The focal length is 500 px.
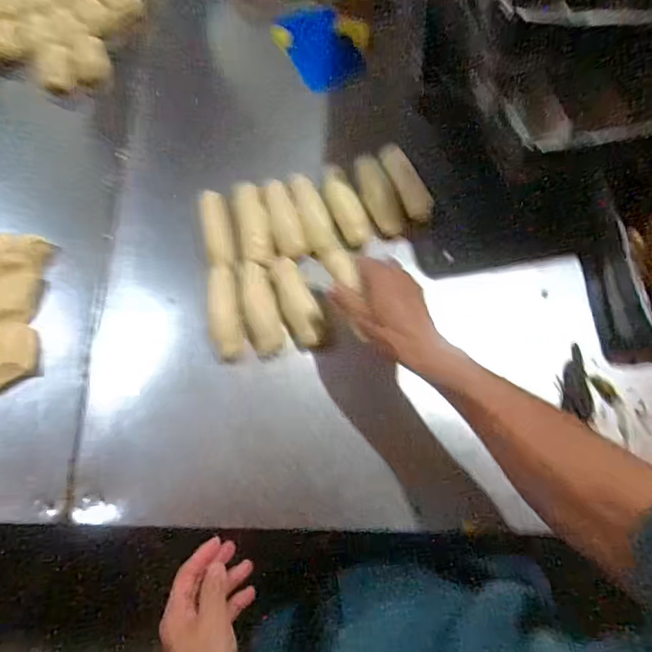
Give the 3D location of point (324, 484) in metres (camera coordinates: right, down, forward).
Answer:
(-0.002, 0.170, 0.539)

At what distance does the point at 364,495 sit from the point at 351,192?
352 mm

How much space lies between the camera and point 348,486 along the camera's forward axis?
533mm

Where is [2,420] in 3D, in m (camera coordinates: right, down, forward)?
(-0.364, 0.106, 0.565)

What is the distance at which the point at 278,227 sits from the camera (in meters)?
0.599

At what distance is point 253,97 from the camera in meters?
0.694

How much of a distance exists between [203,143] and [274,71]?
0.460ft

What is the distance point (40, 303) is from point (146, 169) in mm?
226

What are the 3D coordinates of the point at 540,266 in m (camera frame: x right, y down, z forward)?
(0.260, -0.072, 0.611)

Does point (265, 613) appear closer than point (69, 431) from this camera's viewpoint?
Yes

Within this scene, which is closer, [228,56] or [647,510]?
[647,510]

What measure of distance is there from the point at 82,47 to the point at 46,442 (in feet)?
1.760

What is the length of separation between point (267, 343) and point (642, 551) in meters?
0.388

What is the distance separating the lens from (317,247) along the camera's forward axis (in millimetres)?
598

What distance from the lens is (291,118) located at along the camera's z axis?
2.239ft

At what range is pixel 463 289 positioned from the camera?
633mm

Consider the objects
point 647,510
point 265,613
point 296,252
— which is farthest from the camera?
point 296,252

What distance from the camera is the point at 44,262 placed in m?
0.606

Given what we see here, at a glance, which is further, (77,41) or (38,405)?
(77,41)

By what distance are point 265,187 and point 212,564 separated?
0.418m

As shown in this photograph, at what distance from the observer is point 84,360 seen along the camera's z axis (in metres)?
0.591

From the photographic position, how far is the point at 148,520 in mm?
535

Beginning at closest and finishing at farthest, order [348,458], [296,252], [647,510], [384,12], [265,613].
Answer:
[647,510] → [265,613] → [348,458] → [296,252] → [384,12]
